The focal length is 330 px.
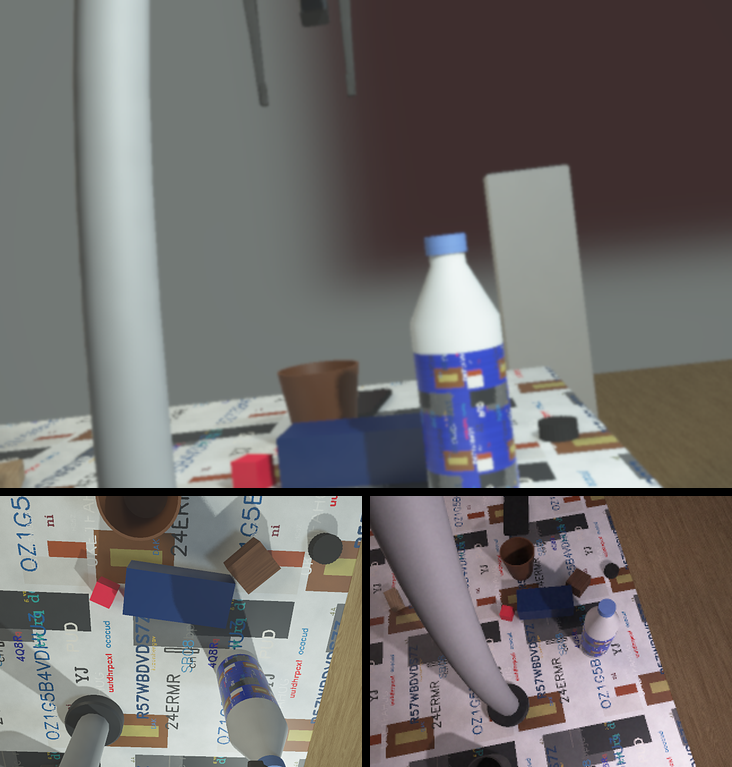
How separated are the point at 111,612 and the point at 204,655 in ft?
0.483

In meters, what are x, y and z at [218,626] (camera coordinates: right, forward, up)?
(0.049, 0.424, 0.007)

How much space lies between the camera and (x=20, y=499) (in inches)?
15.92

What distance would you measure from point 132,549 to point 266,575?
17.2cm

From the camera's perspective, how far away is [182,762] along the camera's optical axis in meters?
0.575

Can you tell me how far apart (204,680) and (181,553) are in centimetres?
19.4

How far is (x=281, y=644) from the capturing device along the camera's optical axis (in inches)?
19.12

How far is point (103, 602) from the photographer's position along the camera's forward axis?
42.9 centimetres

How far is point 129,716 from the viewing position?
535 millimetres

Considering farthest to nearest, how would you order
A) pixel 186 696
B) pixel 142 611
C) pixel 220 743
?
pixel 220 743 > pixel 186 696 > pixel 142 611

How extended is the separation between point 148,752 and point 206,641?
0.747 feet

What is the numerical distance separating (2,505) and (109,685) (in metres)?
0.282

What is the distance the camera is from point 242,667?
1.440ft

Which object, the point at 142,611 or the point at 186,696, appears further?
the point at 186,696

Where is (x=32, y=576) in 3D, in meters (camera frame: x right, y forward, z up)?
(-0.197, 0.442, 0.074)

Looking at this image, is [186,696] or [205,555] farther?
[186,696]

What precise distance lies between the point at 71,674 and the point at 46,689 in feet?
0.165

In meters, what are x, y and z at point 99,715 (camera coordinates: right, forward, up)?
(-0.124, 0.509, -0.128)

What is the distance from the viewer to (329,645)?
487 millimetres

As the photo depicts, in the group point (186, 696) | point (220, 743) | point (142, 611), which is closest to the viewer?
point (142, 611)

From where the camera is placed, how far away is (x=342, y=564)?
1.442ft

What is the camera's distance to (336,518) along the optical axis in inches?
16.40
